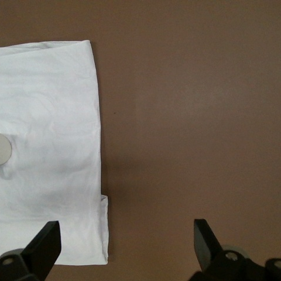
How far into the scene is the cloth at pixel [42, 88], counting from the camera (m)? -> About 0.605 meters
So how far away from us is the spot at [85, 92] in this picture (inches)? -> About 23.6 inches
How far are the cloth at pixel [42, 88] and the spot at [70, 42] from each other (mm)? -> About 143 millimeters
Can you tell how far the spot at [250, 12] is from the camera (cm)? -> About 55.6 centimeters
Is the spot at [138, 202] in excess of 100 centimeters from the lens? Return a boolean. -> False
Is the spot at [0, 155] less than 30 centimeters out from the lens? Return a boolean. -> False
